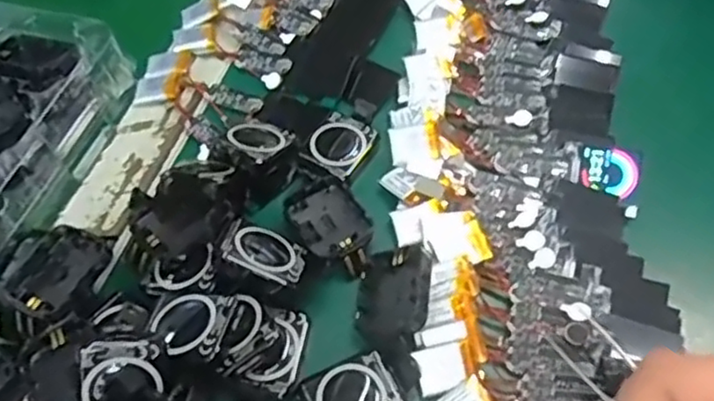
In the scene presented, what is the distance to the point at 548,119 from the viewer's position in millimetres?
346

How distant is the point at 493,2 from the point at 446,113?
0.319 feet

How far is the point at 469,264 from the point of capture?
0.974 feet

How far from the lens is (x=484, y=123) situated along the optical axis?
0.349 m

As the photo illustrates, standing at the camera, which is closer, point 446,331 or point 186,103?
point 446,331

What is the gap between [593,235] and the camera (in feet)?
1.016

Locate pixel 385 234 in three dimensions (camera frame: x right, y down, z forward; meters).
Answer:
(0.014, 0.016, 0.322)

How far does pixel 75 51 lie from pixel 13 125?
0.053 metres

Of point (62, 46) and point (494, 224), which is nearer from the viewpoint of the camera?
point (494, 224)

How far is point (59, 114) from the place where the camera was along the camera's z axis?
0.347 m

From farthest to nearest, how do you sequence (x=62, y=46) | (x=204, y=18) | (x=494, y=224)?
(x=204, y=18)
(x=62, y=46)
(x=494, y=224)

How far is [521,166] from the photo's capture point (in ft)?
1.086

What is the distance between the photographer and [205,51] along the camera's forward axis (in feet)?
1.295

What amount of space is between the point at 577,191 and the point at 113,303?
0.218 meters

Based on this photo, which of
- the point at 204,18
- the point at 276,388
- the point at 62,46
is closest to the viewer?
the point at 276,388

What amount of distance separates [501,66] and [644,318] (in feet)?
0.515

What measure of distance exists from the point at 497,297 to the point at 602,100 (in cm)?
12.5

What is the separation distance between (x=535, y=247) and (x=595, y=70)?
4.57 inches

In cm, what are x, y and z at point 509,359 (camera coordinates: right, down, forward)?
(6.4, 6.6, 28.3)

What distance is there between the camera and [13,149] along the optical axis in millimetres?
326

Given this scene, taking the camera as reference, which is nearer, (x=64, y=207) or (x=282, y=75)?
(x=64, y=207)

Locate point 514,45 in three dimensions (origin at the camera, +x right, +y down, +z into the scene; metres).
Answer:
(0.089, -0.087, 0.380)

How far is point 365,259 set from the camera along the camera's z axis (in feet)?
1.010
